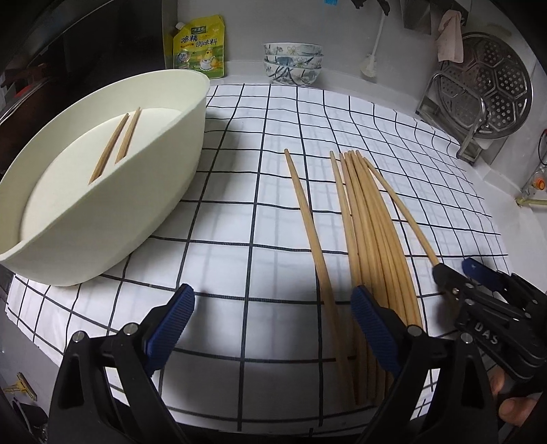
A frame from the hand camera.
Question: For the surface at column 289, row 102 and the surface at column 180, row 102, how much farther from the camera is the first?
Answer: 3.4 in

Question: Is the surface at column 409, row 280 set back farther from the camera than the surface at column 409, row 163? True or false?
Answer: False

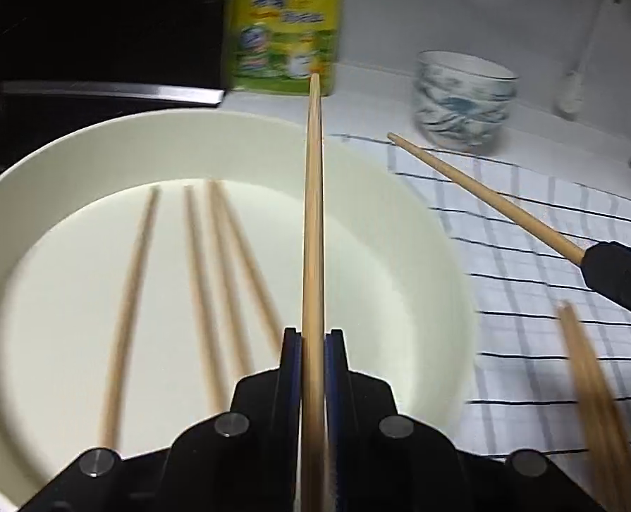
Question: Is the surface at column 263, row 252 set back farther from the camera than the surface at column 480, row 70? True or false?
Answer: False

